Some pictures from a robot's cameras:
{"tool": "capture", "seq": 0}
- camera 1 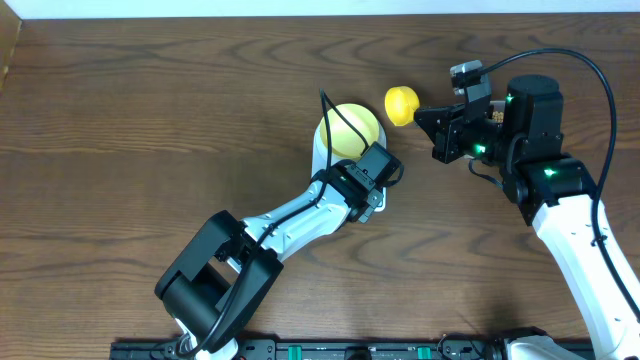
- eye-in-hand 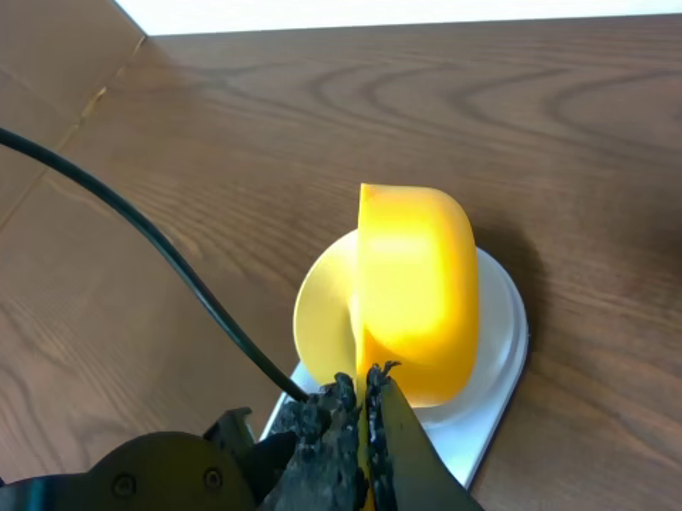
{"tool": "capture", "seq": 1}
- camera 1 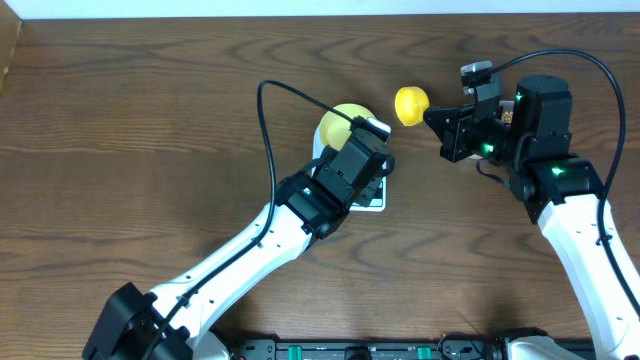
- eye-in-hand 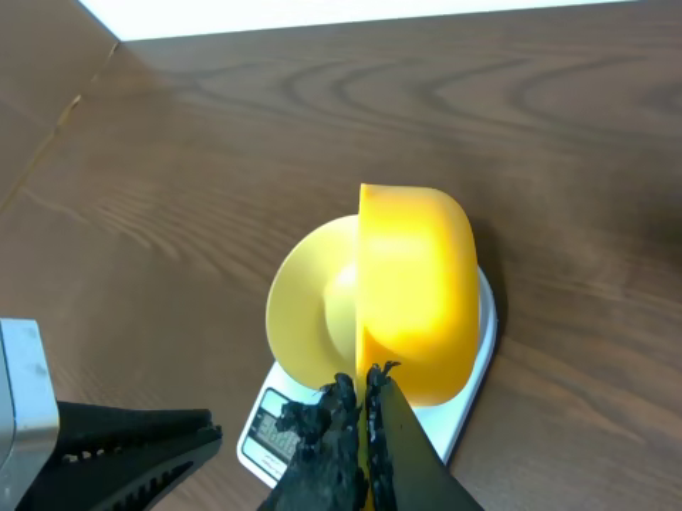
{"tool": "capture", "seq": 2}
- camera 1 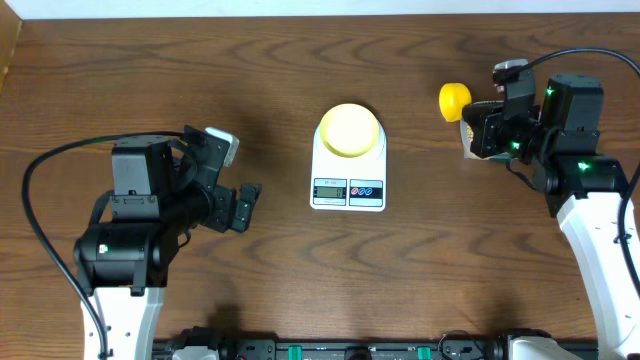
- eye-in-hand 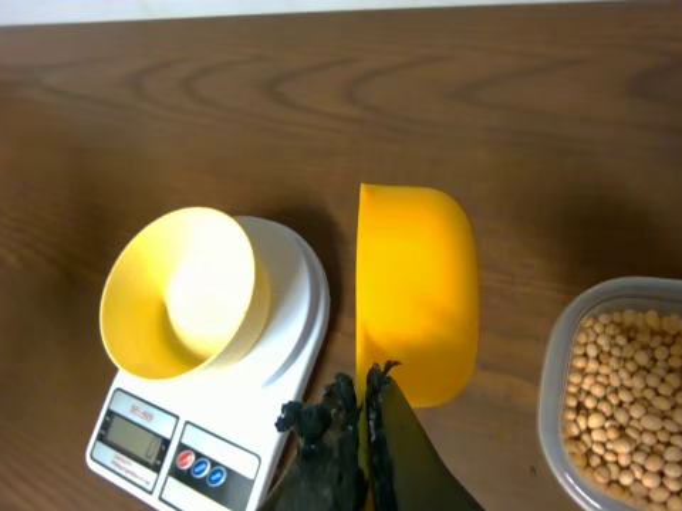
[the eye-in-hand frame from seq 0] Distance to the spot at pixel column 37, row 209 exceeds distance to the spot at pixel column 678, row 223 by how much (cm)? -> 46.4 centimeters
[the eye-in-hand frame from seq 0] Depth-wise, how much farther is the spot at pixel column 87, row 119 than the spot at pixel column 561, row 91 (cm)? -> 45.2 centimeters
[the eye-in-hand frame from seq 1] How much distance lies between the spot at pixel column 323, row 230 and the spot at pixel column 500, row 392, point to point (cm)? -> 16.3 centimeters
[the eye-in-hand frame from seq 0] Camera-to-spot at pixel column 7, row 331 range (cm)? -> 63.9 centimeters
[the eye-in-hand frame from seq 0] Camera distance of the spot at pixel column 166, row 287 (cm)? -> 52.3 centimeters
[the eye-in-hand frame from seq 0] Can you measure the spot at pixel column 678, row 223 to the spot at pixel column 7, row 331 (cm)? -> 77.6 centimeters
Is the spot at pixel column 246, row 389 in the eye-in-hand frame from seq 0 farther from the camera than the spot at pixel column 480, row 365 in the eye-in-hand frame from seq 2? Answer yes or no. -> Yes
